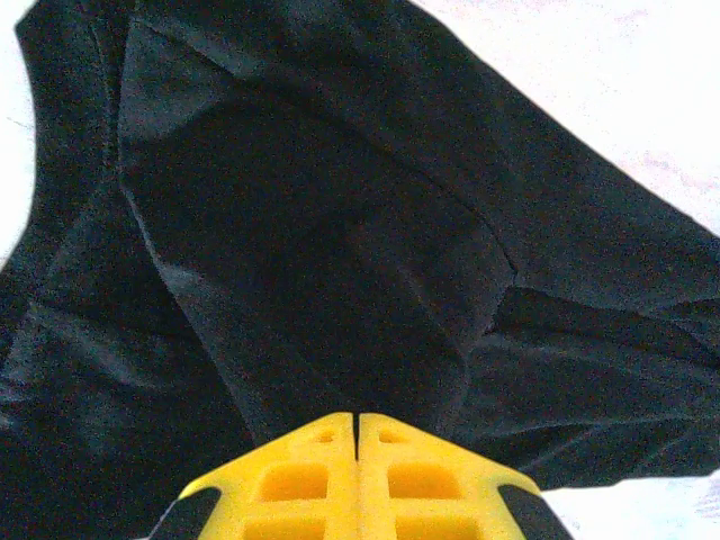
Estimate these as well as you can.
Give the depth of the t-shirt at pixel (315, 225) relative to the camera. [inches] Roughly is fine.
8 inches

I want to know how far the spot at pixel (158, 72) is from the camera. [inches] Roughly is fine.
7 inches

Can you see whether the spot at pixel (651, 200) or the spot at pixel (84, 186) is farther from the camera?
The spot at pixel (651, 200)

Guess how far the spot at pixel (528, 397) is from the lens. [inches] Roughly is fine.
13 inches

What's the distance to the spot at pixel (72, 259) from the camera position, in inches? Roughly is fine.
7 inches

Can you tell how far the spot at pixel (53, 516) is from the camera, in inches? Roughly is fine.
7 inches

